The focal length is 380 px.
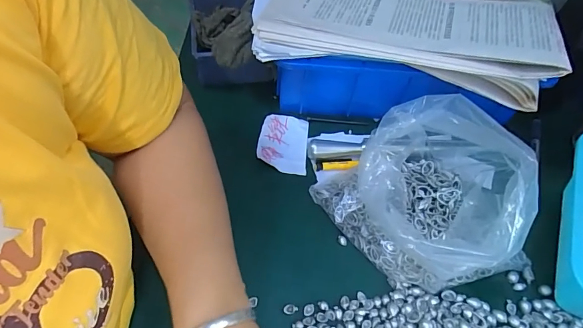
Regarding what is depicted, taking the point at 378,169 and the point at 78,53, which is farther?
the point at 378,169

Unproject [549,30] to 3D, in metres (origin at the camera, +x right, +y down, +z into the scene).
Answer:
(0.236, -0.122, 0.353)

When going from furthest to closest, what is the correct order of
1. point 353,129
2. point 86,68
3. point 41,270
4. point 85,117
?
point 353,129
point 85,117
point 86,68
point 41,270

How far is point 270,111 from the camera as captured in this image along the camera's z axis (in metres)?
0.450

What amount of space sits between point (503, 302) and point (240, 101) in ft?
1.111

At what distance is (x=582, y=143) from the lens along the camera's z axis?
36.4 centimetres

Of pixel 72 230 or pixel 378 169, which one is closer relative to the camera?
pixel 72 230

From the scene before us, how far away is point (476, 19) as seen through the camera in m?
0.380

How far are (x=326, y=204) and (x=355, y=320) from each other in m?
0.110

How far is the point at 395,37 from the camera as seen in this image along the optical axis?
1.211 feet

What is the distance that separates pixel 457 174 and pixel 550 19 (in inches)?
6.66

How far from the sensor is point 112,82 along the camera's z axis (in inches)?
8.90

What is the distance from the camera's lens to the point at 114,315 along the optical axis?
23.3 centimetres

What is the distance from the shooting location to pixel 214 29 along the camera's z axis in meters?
0.450

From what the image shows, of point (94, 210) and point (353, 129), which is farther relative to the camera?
point (353, 129)

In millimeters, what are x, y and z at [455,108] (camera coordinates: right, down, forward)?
(151, -51, 354)

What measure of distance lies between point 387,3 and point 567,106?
0.268 m

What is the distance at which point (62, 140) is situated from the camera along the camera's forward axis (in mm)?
206

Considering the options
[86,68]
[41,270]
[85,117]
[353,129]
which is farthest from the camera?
[353,129]

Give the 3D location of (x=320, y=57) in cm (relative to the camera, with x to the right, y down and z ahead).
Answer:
(2.8, -10.5, 37.5)

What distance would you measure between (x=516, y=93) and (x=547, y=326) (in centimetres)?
20.3

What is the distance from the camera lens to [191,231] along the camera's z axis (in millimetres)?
278

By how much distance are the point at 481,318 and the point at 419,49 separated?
0.242 metres
